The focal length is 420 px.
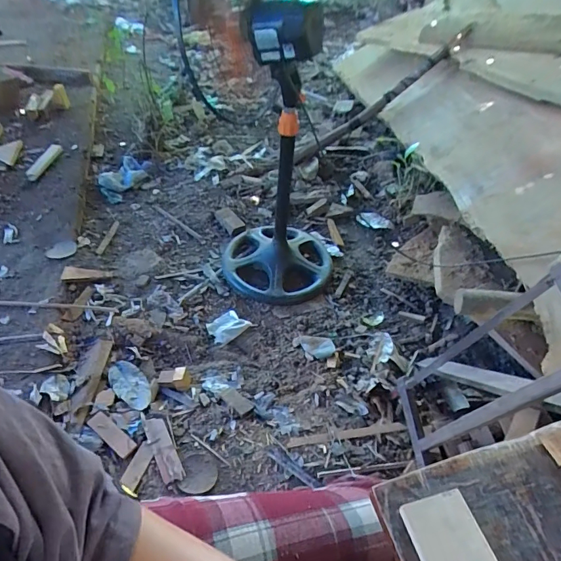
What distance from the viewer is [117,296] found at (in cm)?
138.6

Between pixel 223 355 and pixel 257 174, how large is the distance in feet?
3.332

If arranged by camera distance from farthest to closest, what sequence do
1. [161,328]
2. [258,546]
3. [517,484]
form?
[161,328]
[258,546]
[517,484]

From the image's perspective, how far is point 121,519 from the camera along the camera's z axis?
0.301 m

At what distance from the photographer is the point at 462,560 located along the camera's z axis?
11.33 inches

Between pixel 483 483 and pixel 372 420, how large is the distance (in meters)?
0.798

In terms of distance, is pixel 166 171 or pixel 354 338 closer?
pixel 354 338

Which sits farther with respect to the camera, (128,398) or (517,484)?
(128,398)

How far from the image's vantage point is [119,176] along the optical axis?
6.395 ft

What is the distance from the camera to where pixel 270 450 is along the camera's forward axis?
1.048m

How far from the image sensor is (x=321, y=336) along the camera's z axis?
132.4 cm

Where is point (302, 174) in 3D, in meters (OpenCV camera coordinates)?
(0.101, -0.485, 1.997)

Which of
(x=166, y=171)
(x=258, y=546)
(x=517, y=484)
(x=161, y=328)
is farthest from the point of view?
(x=166, y=171)

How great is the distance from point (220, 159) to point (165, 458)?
143.9 cm

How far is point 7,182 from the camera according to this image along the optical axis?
1.773m

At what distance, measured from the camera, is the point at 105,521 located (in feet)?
0.957

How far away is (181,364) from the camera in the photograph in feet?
4.145

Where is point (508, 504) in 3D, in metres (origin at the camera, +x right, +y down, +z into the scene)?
(0.179, 0.175, 0.321)

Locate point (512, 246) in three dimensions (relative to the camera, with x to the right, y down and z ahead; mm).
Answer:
(662, -96, 1216)

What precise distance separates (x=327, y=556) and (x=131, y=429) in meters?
0.788

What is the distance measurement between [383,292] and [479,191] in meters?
0.449

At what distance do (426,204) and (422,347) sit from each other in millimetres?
639
